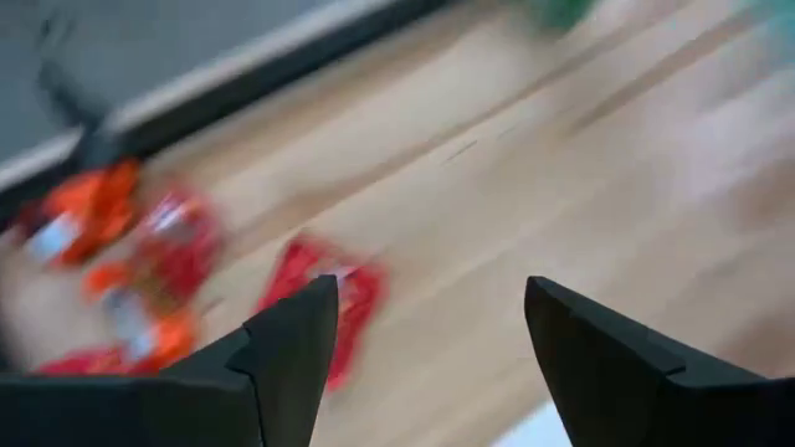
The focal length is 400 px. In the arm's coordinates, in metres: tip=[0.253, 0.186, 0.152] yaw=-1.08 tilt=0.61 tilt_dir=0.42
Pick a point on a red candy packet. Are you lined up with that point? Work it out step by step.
Red candy packet: pixel (313, 258)
Spot straight below the gripper: (404, 319)
Error right in the image ≈ -0.060 m
Error up in the image ≈ 0.039 m
Image right, in the arm's axes = (cos(yaw), sin(yaw)) = (cos(-1.08), sin(-1.08)) = (0.471, -0.882)
Image up, in the arm's axes = (-sin(yaw), cos(yaw)) = (0.882, 0.471)
Move = error right × image right + error up × image up = -0.060 × (0.471, -0.882) + 0.039 × (0.882, 0.471) = (0.006, 0.071) m
New position = tip + move = (0.253, 0.186) + (0.006, 0.071) = (0.259, 0.257) m
Distance to move = √(0.006² + 0.071²) = 0.071 m
Lined up (within 0.02 m)? 0.071 ≥ 0.02, so no
